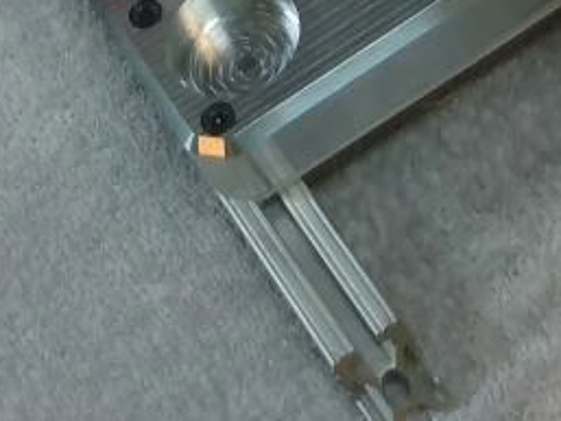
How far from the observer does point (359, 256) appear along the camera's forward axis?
0.419m

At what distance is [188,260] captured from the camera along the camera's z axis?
1.421ft

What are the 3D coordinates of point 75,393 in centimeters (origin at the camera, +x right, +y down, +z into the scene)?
(-6.5, 5.8, 42.3)

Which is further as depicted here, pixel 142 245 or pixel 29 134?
pixel 29 134

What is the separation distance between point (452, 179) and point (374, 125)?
34mm

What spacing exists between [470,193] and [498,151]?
1.7 cm

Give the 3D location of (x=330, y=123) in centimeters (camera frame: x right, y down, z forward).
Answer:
(1.5, -2.6, 39.5)

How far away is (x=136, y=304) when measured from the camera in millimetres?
431

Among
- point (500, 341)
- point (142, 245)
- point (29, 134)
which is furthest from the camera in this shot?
point (29, 134)

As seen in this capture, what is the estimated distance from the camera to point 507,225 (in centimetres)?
41.0

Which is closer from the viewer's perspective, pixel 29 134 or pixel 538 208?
pixel 538 208

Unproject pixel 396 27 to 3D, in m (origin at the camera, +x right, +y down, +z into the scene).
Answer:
(0.033, -0.053, 0.383)

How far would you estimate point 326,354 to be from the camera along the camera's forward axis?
0.383 m

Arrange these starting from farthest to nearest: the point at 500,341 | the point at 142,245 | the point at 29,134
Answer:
1. the point at 29,134
2. the point at 142,245
3. the point at 500,341

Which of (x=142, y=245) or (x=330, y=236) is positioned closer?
(x=330, y=236)

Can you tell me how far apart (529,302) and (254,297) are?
0.285ft

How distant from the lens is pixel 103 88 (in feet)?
1.539

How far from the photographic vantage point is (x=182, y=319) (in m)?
0.425

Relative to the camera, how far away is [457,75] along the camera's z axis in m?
0.436

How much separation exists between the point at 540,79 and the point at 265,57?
96 millimetres

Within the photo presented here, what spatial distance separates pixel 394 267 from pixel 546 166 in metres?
0.058

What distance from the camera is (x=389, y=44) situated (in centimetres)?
38.5

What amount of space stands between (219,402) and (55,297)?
0.227 feet
